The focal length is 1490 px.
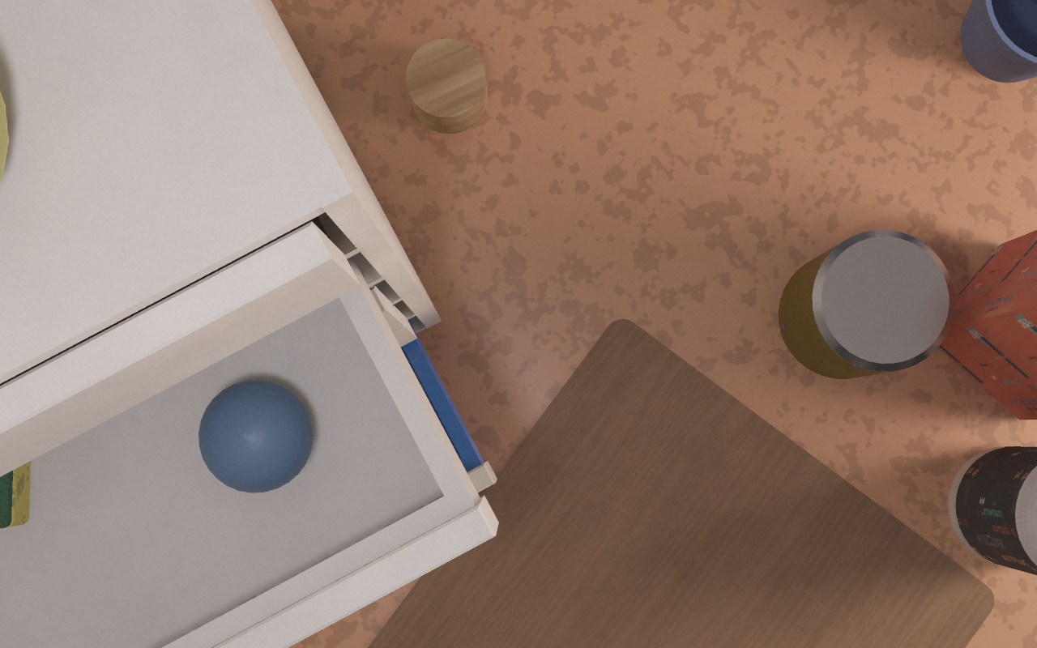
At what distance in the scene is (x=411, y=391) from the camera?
20.59 inches

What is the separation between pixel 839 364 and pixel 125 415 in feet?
1.265

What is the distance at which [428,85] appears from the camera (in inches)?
33.14

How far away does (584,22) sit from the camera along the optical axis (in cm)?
89.2

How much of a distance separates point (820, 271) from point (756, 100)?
0.516 ft

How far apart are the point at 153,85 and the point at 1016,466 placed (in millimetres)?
537

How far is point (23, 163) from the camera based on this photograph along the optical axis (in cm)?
41.0

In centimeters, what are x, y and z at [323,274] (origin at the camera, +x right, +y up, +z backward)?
(-5.7, 1.5, -43.8)

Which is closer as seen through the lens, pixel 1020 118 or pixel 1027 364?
pixel 1027 364

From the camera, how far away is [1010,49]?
2.641 feet

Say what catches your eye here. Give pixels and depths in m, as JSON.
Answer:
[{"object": "cylinder", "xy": [447, 86], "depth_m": 0.842}, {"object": "ball", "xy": [255, 436], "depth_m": 0.542}]

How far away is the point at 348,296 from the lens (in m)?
0.525

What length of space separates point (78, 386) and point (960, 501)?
0.576 metres

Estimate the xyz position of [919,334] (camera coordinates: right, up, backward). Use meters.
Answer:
(0.207, -0.006, -0.768)

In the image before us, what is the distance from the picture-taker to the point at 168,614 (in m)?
0.580

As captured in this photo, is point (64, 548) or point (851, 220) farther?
point (851, 220)

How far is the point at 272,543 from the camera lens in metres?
0.582
